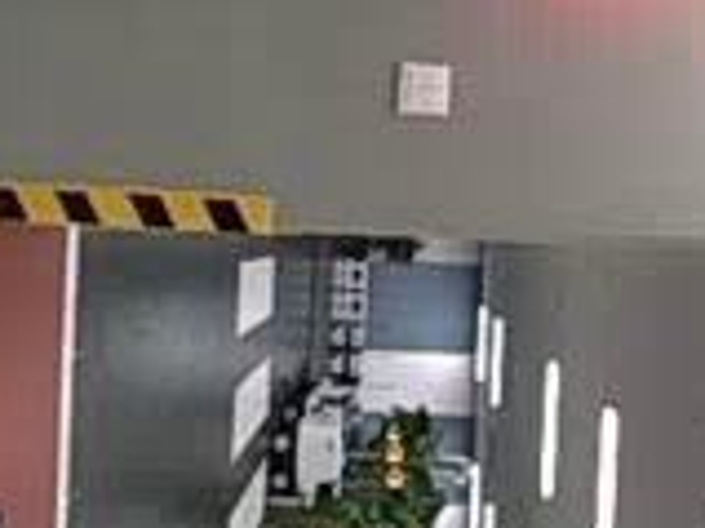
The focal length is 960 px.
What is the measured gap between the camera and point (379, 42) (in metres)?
2.324

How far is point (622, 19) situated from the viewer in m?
2.293

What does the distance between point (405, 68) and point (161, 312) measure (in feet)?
8.889

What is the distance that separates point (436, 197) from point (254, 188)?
0.442m

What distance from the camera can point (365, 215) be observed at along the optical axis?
2331 mm

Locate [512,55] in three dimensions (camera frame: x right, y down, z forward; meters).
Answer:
(0.386, -0.505, 2.307)

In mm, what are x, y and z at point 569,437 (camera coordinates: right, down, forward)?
(1770, 1408, 7855)

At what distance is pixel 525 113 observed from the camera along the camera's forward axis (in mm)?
2307

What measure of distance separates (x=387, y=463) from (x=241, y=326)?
3270mm

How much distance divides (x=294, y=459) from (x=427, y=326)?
537.7cm

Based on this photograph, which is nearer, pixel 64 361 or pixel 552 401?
pixel 64 361

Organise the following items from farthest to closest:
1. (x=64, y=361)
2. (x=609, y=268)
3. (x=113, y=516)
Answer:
1. (x=609, y=268)
2. (x=113, y=516)
3. (x=64, y=361)

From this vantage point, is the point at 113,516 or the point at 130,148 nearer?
the point at 130,148

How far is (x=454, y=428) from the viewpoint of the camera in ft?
45.903

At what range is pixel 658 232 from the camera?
229.2 centimetres

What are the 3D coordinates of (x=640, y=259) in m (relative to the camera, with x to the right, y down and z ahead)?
(1.811, -0.030, 6.026)

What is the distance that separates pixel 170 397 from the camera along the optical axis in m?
4.976

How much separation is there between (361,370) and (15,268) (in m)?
11.359

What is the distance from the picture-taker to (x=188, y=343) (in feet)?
17.465

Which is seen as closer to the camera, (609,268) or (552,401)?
(609,268)

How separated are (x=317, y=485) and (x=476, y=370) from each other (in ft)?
17.646

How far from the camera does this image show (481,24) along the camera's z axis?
7.581ft

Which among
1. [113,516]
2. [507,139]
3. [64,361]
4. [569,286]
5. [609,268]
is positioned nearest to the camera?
[507,139]
